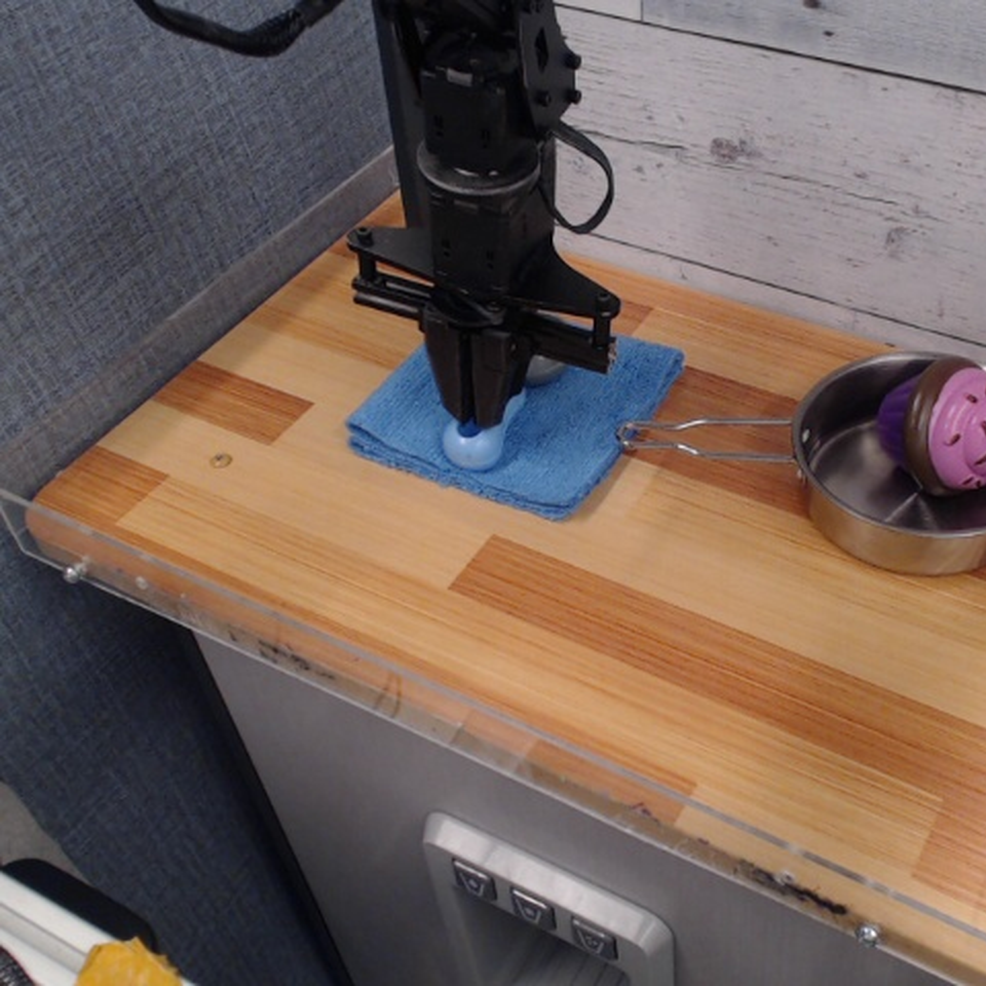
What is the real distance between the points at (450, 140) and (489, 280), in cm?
5.3
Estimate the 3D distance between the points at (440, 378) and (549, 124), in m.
0.113
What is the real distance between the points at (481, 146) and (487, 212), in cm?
2.4
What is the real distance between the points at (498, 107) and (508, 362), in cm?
10.0
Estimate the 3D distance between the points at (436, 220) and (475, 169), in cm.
2.8
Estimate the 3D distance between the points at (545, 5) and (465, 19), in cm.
4.2
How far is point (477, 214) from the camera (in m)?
0.416
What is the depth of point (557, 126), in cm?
41.2
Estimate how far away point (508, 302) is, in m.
0.451
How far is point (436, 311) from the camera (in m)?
0.451
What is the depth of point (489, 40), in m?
0.359
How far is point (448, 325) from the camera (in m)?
0.451
